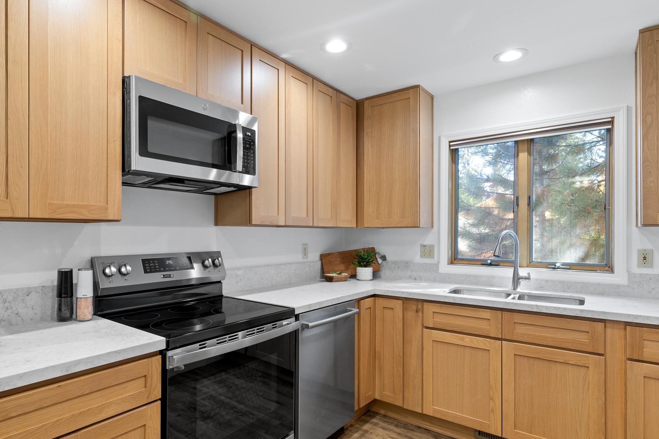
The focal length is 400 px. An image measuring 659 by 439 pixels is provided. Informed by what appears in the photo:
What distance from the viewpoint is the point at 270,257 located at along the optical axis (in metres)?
2.80

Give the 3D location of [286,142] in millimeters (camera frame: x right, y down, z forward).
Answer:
(-278, -471, 2507)

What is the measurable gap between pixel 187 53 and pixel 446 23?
1327 mm

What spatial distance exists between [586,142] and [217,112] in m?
2.37

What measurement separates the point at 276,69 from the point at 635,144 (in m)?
2.11

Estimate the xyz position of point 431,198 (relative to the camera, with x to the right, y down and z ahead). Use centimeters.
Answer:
(77, -16, 322)

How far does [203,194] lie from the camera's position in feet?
7.59

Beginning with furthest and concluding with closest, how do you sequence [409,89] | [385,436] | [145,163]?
[409,89]
[385,436]
[145,163]

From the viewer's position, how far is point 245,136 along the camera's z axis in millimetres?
2092

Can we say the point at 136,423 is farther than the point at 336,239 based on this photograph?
No

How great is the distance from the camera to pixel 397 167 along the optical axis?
3.11 m

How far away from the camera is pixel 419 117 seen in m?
3.07

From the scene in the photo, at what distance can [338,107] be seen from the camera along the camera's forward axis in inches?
121

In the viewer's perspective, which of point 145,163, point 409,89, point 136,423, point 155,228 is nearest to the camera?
point 136,423

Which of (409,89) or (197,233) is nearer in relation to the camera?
(197,233)

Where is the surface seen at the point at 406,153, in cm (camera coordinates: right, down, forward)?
(55, -48, 308)

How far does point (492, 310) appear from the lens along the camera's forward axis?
238cm

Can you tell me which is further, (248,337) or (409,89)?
(409,89)

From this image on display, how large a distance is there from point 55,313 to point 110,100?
92 cm

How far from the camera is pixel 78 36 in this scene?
1.48m

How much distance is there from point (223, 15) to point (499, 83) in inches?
79.5

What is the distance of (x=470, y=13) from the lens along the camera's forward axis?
6.94 feet

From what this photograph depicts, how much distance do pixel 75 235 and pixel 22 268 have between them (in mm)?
251
